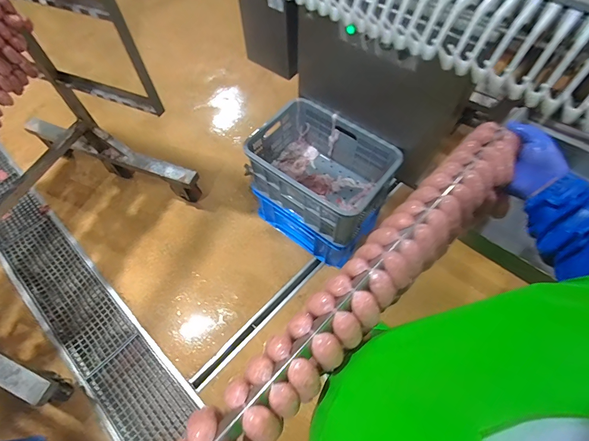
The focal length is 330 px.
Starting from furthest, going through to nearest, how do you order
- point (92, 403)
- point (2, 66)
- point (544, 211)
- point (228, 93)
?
1. point (228, 93)
2. point (92, 403)
3. point (2, 66)
4. point (544, 211)

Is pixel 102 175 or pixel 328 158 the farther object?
pixel 102 175

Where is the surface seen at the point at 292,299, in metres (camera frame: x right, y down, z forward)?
(-0.010, 0.345, 1.429)

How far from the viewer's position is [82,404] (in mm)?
1242

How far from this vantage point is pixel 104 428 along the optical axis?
1211 millimetres

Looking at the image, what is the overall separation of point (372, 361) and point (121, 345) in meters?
1.349

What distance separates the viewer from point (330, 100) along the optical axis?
167.0 cm

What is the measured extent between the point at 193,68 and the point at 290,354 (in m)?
2.278

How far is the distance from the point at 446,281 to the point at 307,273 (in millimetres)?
634

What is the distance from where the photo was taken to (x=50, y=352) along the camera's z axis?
1.347 metres

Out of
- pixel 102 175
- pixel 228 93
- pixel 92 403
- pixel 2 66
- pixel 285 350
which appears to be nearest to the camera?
pixel 285 350

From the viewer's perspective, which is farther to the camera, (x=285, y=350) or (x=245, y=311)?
(x=245, y=311)

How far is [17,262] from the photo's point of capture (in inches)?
60.56

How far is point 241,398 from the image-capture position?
0.369 metres

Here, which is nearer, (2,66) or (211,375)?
(2,66)

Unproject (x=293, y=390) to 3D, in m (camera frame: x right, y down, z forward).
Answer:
(-0.001, 0.196, 0.375)

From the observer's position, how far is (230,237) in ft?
5.197

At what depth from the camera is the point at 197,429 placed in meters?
0.354

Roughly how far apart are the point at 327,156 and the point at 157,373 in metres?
1.173

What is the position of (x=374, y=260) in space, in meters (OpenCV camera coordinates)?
(0.108, 0.055, 0.443)

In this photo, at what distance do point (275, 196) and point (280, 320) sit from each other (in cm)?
52.4

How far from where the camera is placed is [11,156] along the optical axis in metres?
1.842

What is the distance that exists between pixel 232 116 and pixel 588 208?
75.76 inches
